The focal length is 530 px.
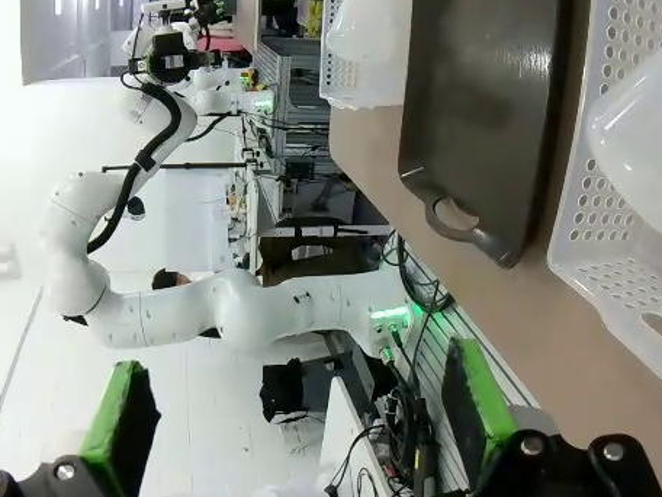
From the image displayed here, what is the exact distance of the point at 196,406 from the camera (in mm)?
3259

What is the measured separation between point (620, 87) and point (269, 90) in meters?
2.558

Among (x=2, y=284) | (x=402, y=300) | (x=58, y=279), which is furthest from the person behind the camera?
(x=2, y=284)

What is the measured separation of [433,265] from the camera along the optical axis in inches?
26.46

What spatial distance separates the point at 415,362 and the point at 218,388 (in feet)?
8.891

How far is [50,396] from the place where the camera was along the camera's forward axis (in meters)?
3.014

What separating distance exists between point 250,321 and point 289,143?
6.575 ft

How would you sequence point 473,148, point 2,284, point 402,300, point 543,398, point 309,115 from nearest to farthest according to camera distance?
point 543,398 → point 473,148 → point 402,300 → point 309,115 → point 2,284

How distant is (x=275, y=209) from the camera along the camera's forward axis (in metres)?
3.034

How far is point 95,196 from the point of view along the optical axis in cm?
89.4

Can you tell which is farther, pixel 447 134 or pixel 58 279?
pixel 58 279

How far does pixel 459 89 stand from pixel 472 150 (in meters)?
0.075

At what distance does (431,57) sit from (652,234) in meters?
0.382

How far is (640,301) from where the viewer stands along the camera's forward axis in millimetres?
283

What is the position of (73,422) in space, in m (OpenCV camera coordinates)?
(-1.590, 1.098, 2.894)

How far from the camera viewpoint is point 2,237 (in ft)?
12.418

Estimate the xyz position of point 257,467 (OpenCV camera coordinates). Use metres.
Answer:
(-0.417, 1.299, 2.923)

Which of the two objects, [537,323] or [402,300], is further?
[402,300]

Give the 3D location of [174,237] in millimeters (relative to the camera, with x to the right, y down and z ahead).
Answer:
(-897, -62, 2943)

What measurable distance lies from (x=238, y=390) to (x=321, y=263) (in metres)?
1.070

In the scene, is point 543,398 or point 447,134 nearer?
point 543,398

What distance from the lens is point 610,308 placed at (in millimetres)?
277

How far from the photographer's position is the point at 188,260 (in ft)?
9.787
